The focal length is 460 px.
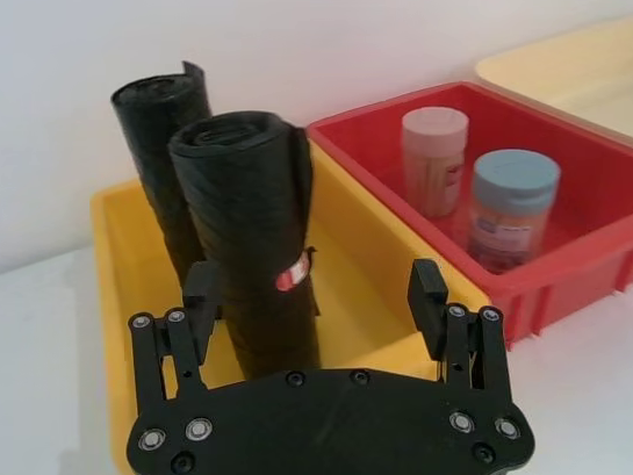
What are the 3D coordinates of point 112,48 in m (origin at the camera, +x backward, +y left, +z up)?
(-0.357, 0.162, 0.150)

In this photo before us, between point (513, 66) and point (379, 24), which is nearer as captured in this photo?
point (379, 24)

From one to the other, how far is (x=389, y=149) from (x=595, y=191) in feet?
0.595

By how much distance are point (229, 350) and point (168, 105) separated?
0.534ft

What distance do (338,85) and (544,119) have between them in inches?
7.60

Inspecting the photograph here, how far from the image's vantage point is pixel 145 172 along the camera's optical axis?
0.250 meters

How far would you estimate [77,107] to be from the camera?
0.368 meters

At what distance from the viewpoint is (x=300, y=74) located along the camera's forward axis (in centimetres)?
43.6

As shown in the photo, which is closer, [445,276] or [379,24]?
[445,276]

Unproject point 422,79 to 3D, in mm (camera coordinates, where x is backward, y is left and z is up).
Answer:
(-497, -115, 171)

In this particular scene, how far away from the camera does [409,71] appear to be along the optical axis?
0.485 m

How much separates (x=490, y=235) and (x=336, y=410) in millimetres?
233

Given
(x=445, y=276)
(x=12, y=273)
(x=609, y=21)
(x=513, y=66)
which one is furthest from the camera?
(x=609, y=21)

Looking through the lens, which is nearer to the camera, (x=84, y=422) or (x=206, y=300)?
(x=206, y=300)

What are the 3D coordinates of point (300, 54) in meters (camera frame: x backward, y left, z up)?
(-0.425, 0.015, 0.171)

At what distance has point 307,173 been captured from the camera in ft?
0.661

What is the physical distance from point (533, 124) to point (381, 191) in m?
0.165

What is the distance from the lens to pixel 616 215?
33.9cm

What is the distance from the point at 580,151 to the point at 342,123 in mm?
193

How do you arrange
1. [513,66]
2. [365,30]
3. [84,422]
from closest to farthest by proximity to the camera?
[84,422] → [365,30] → [513,66]

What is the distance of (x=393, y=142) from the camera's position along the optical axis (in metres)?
0.450

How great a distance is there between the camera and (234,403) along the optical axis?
0.349 feet

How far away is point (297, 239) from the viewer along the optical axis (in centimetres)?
20.9
